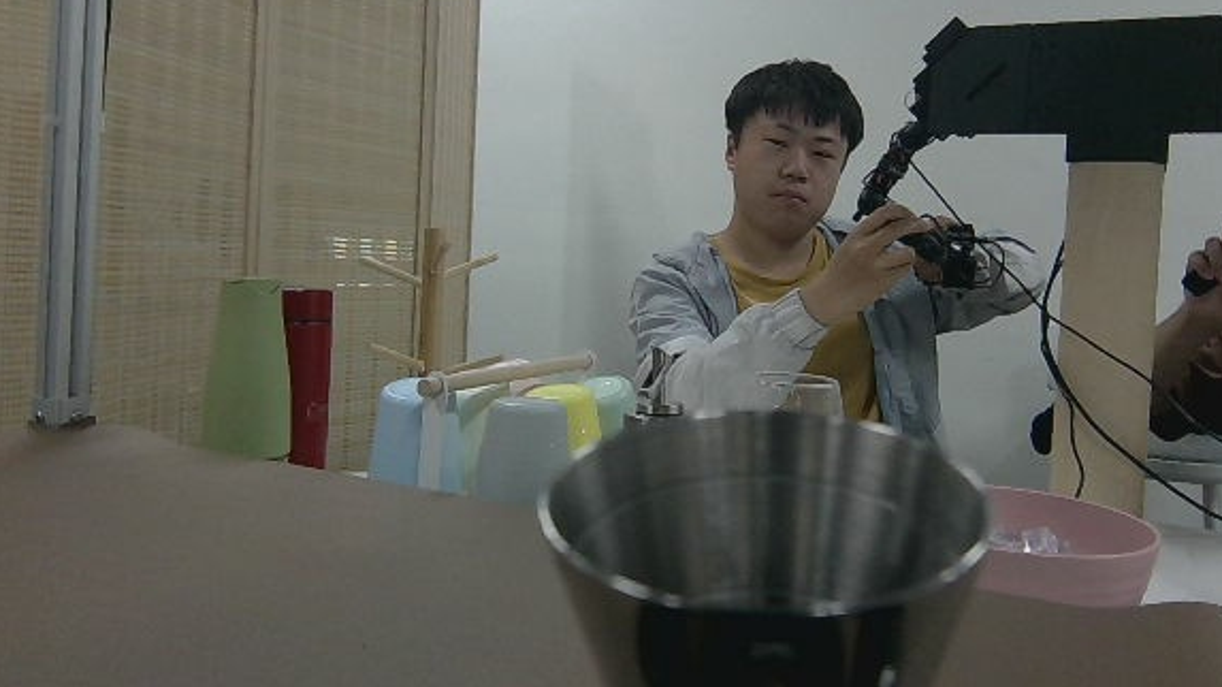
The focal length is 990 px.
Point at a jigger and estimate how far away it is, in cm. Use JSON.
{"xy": [766, 658], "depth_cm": 17.9}
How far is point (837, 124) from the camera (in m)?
1.347
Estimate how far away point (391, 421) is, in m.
0.739
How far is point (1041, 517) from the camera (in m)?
0.784
